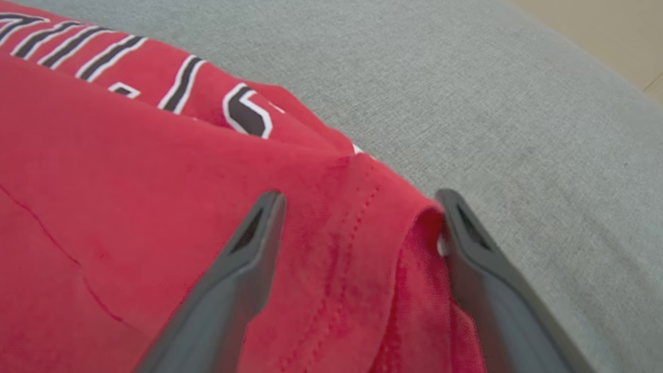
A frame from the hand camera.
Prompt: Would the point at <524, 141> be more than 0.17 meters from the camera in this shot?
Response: Yep

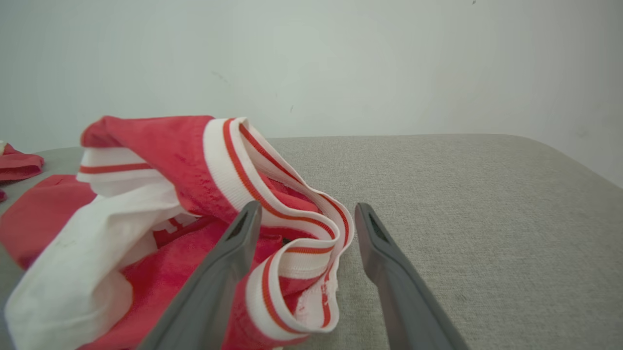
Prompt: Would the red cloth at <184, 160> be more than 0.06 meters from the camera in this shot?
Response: Yep

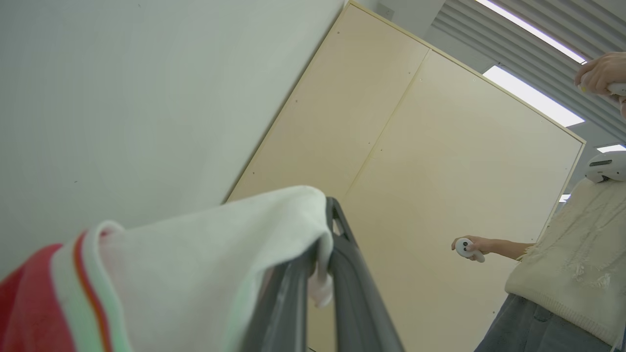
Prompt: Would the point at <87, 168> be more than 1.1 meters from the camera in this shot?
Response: Nope

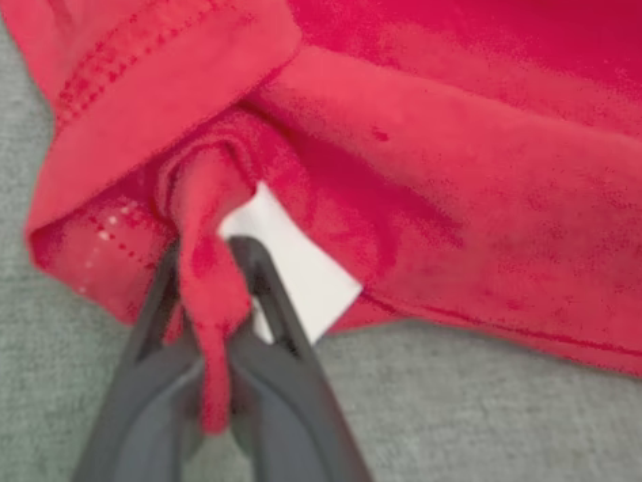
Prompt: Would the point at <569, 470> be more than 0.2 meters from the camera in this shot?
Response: Nope

